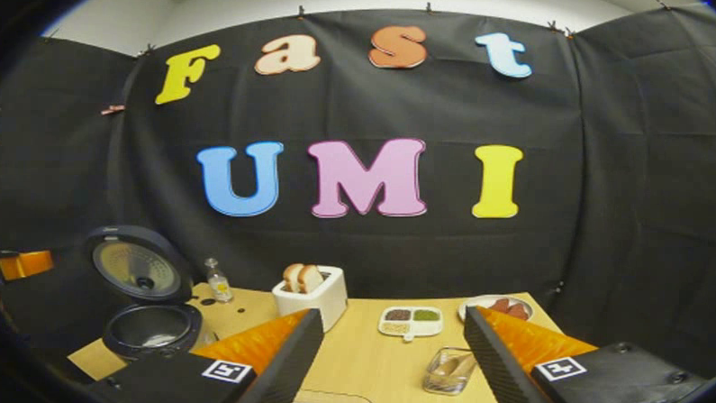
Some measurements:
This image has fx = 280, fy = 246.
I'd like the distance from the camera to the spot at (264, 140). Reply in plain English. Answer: The estimated depth of the spot at (264, 140) from the camera is 85.2 cm.
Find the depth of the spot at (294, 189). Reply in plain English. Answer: The z-distance from the camera to the spot at (294, 189) is 86.2 cm.
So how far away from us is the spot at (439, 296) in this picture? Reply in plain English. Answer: The spot at (439, 296) has a depth from the camera of 84.9 cm.
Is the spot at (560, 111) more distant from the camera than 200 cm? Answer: nope
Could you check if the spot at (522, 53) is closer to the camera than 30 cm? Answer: nope
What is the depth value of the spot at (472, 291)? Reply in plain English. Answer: The distance from the camera to the spot at (472, 291) is 83.5 cm.
